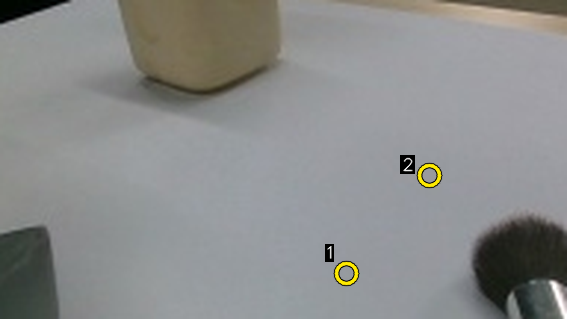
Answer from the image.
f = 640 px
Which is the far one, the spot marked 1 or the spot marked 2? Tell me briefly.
Probably the spot marked 2.

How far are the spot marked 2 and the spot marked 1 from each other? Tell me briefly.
That's roughly 7.8 centimetres.

